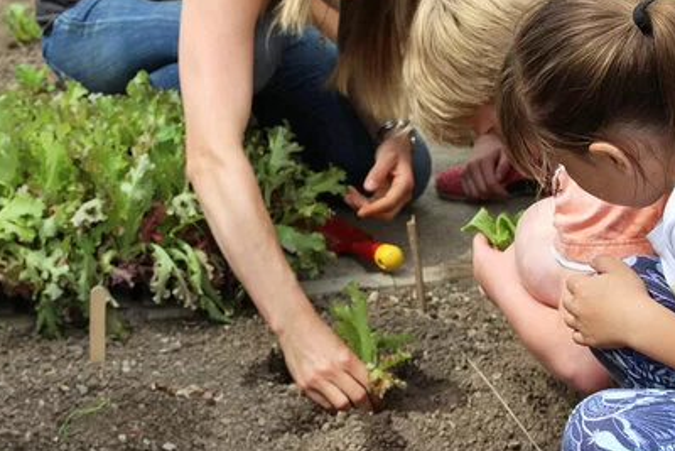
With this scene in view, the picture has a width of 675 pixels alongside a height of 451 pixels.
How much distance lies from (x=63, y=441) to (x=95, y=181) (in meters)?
0.75

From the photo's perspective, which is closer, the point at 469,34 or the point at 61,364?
the point at 469,34

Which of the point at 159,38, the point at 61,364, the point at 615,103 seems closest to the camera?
the point at 615,103

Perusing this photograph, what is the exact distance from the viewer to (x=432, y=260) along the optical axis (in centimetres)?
364

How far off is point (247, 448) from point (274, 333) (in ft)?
1.24

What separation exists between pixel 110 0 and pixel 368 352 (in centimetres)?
141

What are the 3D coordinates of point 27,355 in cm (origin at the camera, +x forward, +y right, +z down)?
(311, -73, 31)

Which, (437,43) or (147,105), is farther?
(147,105)

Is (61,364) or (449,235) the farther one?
(449,235)

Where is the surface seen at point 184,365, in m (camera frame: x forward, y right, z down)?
(3.10, -0.36, 0.33)

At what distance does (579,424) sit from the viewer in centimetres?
218

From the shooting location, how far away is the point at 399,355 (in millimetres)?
2905

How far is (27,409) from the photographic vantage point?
2.87 meters

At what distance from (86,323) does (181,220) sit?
13.6 inches

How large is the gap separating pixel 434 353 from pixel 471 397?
20cm

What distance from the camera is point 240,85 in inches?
119

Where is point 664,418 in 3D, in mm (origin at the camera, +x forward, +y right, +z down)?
(2119, 532, 313)

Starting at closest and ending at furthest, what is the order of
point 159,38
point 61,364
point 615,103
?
point 615,103, point 61,364, point 159,38

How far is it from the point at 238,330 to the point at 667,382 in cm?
127

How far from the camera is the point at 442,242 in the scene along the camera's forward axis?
3733 mm

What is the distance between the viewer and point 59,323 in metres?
3.20

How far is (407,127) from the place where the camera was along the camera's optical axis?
360 centimetres

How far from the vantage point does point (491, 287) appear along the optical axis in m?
2.95
